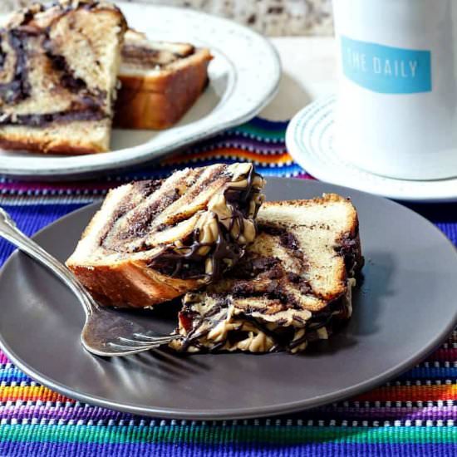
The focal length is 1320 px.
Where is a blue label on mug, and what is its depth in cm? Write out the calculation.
Pixel: (386, 67)
Opposite edges: (342, 56), (430, 78)
Span in pixels = sqrt((430 - 342)^2 + (78 - 56)^2) = 91 px
Physical span ≈ 5.1 cm
Distance = focal length * physical span / span in pixels = 1320 * 5.1 / 91 = 74.0 cm
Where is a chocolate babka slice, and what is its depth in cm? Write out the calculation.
Pixel: (168, 234)
Opposite edges: (80, 279), (262, 186)
Span in pixels = sqrt((262 - 80)^2 + (279 - 186)^2) = 204 px
Physical span ≈ 10.2 cm
Distance = focal length * physical span / span in pixels = 1320 * 10.2 / 204 = 66.0 cm
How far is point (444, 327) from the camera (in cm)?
60.8
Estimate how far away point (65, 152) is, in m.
0.879
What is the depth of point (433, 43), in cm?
72.7
